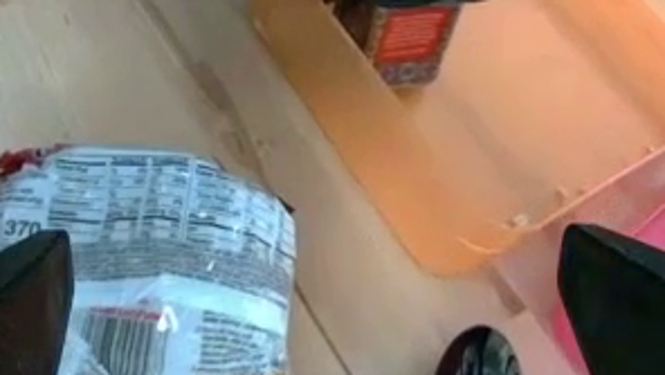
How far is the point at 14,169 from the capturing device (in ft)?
0.874

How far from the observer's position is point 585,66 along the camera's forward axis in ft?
1.357

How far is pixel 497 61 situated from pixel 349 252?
0.482 ft

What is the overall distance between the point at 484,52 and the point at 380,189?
0.117 metres

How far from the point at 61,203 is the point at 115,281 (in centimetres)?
3.7

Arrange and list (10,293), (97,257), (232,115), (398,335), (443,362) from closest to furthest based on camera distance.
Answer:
(10,293)
(97,257)
(443,362)
(398,335)
(232,115)

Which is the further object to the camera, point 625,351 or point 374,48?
point 374,48

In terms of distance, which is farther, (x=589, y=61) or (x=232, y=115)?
(x=589, y=61)

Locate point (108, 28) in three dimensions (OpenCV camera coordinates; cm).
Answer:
(-10.8, -7.7, 34.2)

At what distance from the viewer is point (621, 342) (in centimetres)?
9.7

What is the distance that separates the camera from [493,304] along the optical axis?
32.8 centimetres

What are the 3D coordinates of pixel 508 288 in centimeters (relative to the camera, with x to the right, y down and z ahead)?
(7.6, 4.4, 33.4)

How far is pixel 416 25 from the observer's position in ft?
1.069

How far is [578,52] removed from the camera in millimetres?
417

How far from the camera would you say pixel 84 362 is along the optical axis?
0.781 ft

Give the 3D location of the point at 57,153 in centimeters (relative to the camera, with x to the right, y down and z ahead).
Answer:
(-10.2, -1.3, 26.5)

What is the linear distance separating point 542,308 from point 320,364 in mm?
105

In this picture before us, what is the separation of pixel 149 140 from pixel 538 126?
0.642 feet

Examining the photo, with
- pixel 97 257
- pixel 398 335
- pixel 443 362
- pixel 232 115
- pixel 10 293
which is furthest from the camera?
pixel 232 115

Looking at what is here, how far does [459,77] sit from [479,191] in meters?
0.067

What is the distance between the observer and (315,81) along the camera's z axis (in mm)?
339

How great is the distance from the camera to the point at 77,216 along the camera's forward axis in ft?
0.839
